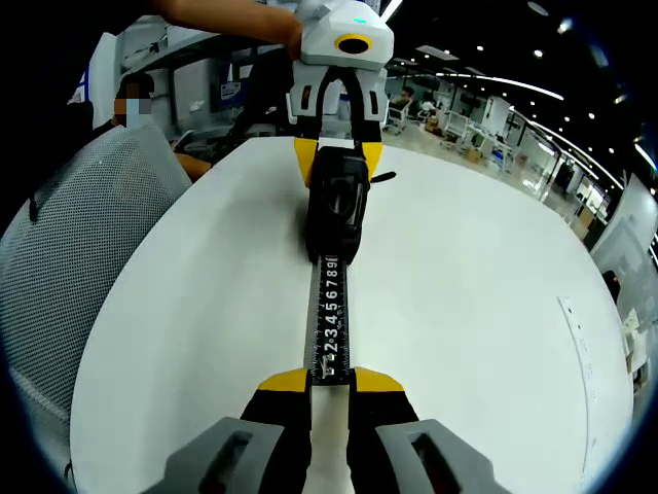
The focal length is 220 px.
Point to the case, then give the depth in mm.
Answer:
[338, 210], 155 mm

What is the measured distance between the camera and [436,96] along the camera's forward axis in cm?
373.6

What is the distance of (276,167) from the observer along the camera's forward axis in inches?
13.01

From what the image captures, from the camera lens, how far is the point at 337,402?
11.5cm

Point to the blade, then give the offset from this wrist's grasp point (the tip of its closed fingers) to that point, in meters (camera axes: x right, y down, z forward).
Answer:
[327, 317], offset (-0.007, -0.026, 0.016)

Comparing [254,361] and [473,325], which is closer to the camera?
[254,361]

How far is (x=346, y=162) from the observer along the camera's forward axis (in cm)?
15.0

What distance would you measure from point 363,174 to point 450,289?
0.435 feet

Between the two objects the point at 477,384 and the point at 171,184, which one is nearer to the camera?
the point at 477,384

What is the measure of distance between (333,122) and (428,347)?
1028mm

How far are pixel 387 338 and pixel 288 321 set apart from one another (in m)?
0.07

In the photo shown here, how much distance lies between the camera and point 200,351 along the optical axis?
4.90 inches

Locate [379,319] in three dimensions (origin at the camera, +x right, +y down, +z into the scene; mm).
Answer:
(36, 43, 159)

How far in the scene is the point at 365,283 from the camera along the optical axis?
0.18 m

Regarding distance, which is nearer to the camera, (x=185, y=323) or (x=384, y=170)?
(x=185, y=323)

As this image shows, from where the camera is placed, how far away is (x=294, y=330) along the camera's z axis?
147 mm

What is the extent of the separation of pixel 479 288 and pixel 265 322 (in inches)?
8.16

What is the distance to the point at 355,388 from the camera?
0.281ft

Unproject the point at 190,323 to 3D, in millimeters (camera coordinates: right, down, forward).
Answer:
(-109, 46, 137)
